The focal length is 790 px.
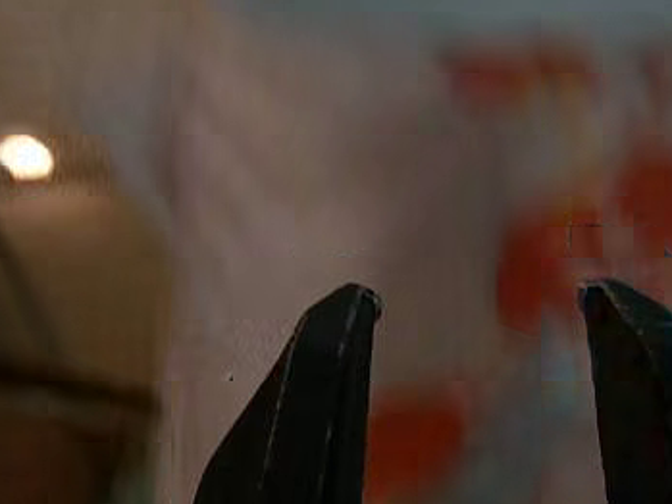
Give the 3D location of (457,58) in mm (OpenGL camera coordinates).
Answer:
(50, 79, -320)

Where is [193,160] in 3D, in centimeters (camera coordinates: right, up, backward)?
(-5.9, 3.9, -34.5)

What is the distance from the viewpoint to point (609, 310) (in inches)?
3.83

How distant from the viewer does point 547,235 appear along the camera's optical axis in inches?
10.35

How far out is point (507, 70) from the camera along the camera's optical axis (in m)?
0.309

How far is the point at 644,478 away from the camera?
0.082 meters

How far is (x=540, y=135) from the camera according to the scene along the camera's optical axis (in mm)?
283

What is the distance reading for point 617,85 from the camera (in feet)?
0.964

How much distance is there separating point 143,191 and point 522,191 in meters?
0.190

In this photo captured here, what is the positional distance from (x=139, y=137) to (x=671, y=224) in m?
0.236

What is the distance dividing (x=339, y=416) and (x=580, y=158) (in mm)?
219

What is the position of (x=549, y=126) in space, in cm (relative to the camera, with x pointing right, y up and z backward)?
(7.9, 4.6, -28.5)

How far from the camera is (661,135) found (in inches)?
10.84

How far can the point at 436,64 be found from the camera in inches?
12.55

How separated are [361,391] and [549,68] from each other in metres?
0.247

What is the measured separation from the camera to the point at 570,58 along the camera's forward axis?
1.025 feet
